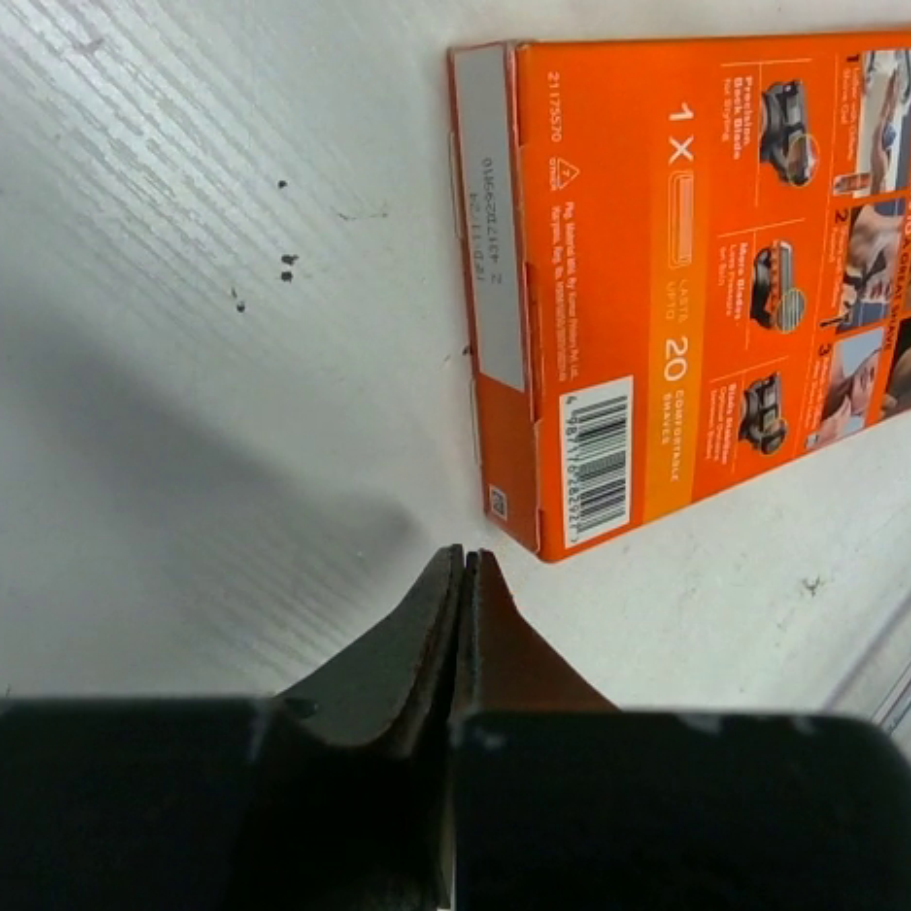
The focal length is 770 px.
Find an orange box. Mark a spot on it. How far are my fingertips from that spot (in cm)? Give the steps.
Where the fingertips would meet: pixel (471, 563), depth: about 14.9 cm
Orange box: pixel (737, 243), depth: about 16.0 cm
Forward = object depth - fingertip depth = 16.0 - 14.9 = 1.1 cm
Right of the fingertips: about 5.5 cm
Down from the fingertips: about -6.6 cm
Distance = sqrt(forward^2 + right^2 + down^2) = sqrt(1.1^2 + 5.5^2 + (-6.6)^2) = 8.7 cm
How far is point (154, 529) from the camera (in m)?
0.141
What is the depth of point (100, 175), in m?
0.118
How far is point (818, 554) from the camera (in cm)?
27.2
